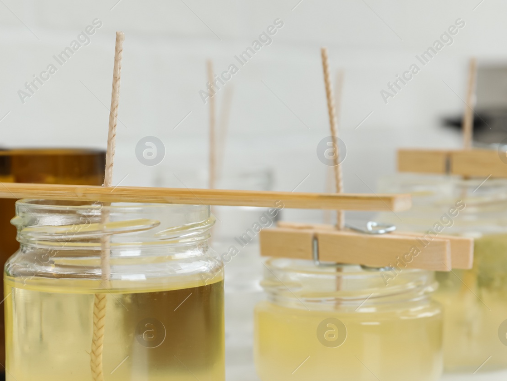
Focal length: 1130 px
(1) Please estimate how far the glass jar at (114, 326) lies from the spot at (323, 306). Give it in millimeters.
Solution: ~82 mm.
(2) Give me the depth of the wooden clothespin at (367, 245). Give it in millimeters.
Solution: ~382 mm.
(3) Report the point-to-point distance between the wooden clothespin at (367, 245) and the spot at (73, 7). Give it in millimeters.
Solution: ~223 mm.
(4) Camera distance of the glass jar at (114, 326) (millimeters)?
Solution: ~349 mm.
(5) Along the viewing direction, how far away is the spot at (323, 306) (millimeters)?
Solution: ~394 mm.
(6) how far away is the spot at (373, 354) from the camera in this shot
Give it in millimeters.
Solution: ~387 mm.
